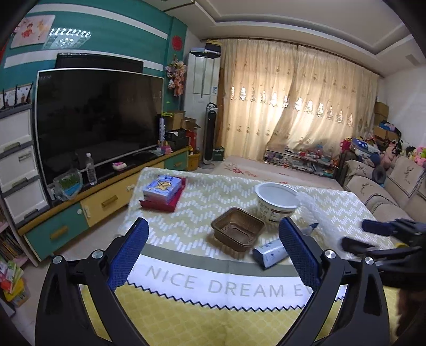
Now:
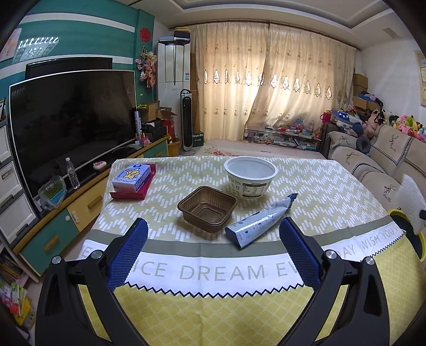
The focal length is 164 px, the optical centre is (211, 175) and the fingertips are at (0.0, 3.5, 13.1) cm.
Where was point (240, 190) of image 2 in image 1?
[268, 215]
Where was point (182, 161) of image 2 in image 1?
[213, 179]
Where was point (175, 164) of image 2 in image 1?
[205, 181]
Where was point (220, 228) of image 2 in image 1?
[247, 248]
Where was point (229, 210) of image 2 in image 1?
[257, 233]
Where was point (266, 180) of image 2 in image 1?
[292, 209]
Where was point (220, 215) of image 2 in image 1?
[247, 237]
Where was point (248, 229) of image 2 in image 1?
[273, 252]
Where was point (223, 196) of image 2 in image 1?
[252, 219]
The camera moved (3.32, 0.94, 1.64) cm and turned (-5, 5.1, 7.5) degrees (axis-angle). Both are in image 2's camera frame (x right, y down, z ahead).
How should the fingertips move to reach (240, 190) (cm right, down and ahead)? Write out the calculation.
Same point in image 1: (268, 215)
Lens distortion: too large to triangulate
Estimated depth ≈ 26.7 cm
Right of the camera ≈ 4.9 cm
Down from the camera ≈ 2.4 cm
Offset = (right, down, depth) - fingertips = (4.9, 2.4, 26.7) - (0.0, 3.5, 13.1) = (4.9, -1.1, 13.6) cm
Would closing now pinch that exact spot? no
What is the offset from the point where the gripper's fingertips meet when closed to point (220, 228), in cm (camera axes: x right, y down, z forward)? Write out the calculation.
Same point in image 1: (247, 248)
Lens distortion: too large to triangulate
Estimated depth ≈ 21.3 cm
Right of the camera ≈ 1.2 cm
Down from the camera ≈ 7.1 cm
Offset = (right, down, depth) - fingertips = (1.2, 7.1, 21.3) - (0.0, 3.5, 13.1) = (1.2, 3.6, 8.2) cm
Would closing now pinch that exact spot? no
